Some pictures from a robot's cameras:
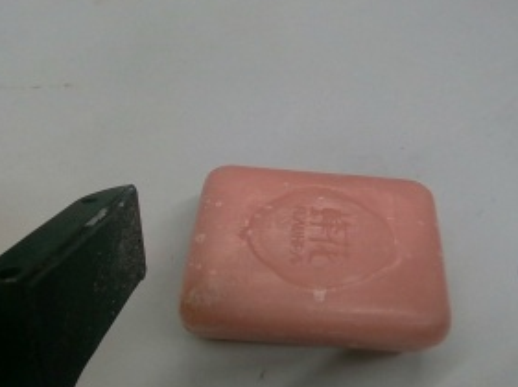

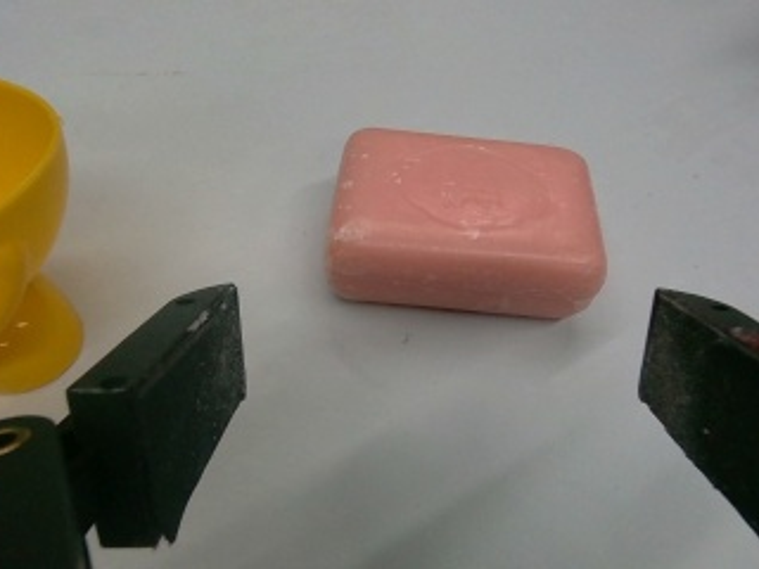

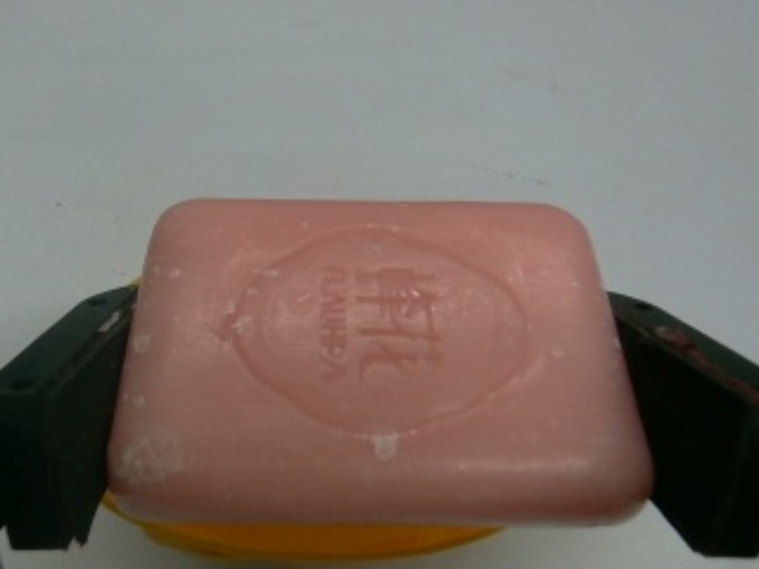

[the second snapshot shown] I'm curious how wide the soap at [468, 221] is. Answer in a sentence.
The estimated width of the soap at [468, 221] is 7.3 cm.

